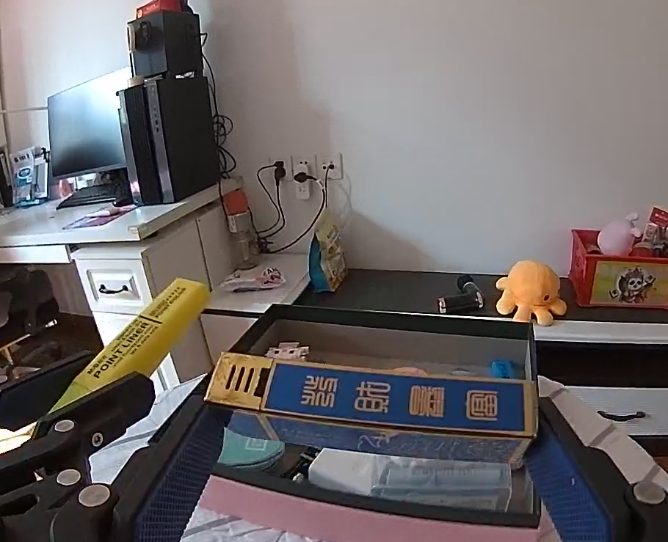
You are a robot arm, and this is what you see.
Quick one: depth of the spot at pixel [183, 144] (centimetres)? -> approx. 128.3 cm
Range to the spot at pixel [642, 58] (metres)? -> approx. 1.010 m
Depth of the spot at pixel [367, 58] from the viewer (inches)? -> approx. 50.3 in
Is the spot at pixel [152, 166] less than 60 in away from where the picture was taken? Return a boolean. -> true
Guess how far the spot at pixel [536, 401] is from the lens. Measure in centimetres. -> approx. 9.5 cm
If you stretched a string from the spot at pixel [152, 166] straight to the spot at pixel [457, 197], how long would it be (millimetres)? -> approx. 933 mm
